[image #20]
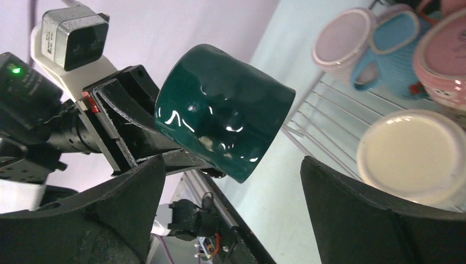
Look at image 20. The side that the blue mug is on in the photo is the right.
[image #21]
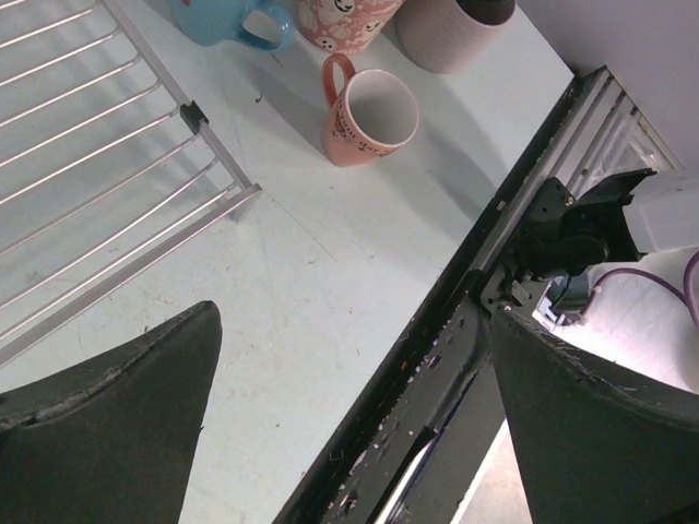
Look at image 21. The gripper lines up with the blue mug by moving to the left.
